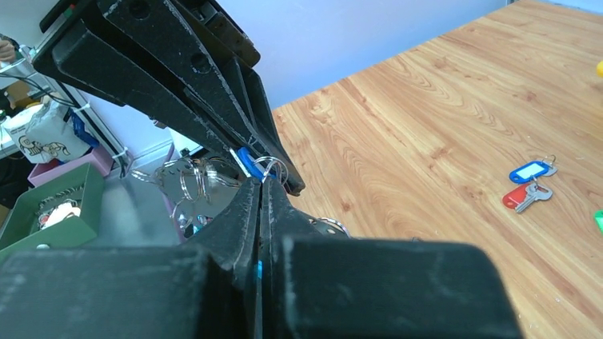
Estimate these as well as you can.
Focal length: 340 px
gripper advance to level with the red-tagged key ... 14.1 centimeters
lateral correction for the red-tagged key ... right
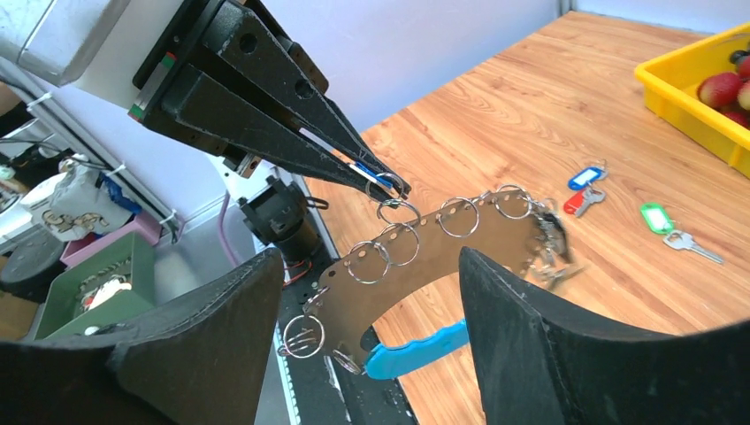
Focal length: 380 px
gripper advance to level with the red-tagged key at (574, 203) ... 24.1 centimeters
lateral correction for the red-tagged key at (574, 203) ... right
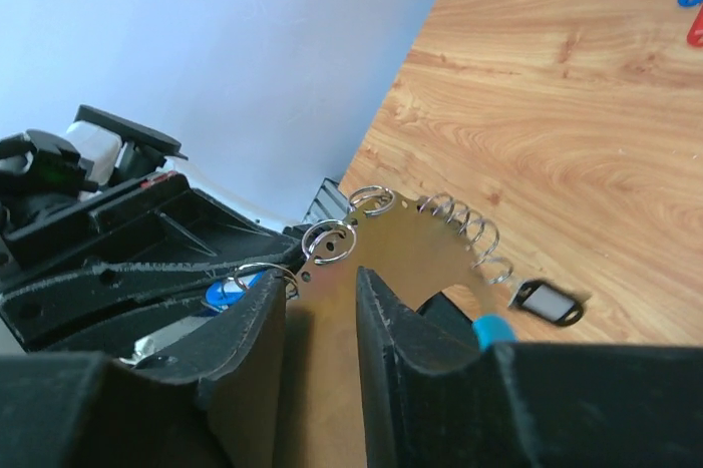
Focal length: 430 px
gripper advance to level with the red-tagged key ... 24.3 centimeters
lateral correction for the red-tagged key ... right
